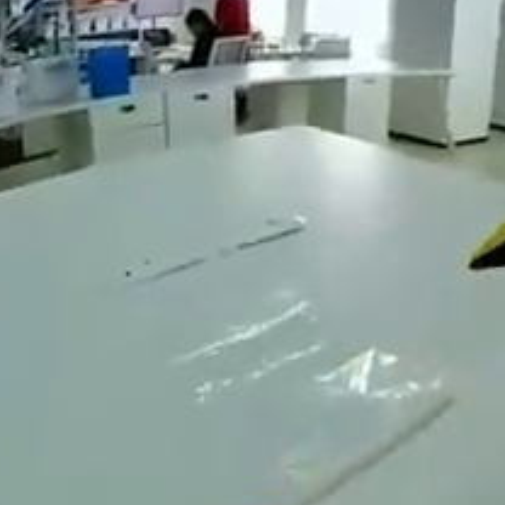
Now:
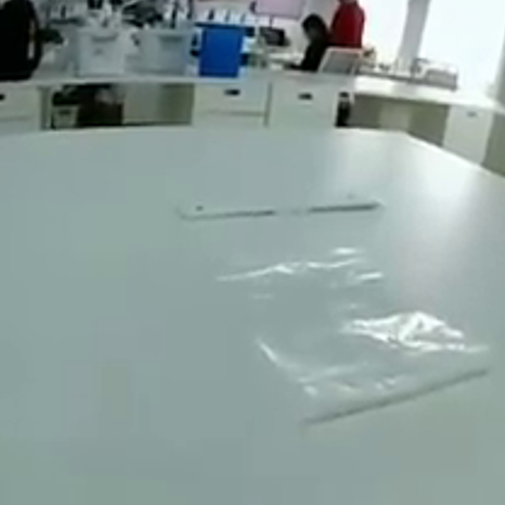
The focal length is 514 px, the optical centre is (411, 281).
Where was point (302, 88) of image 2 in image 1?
[196, 89]
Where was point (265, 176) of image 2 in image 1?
[183, 215]
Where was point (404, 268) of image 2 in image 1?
[345, 300]
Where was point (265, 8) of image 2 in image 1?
[146, 10]
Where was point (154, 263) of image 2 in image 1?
[103, 356]
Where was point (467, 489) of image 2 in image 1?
out of view
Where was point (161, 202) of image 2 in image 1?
[89, 276]
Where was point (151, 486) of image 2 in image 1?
out of view
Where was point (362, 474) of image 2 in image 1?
out of view
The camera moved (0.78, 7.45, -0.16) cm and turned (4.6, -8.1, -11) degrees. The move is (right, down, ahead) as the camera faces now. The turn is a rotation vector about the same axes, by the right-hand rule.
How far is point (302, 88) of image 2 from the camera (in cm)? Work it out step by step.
Match in image 1: (196, 89)
Lens distortion: too large to triangulate
Depth ≈ 259.8 cm
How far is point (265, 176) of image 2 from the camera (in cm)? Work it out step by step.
Match in image 1: (183, 215)
Lens distortion: too large to triangulate
Depth ≈ 80.9 cm
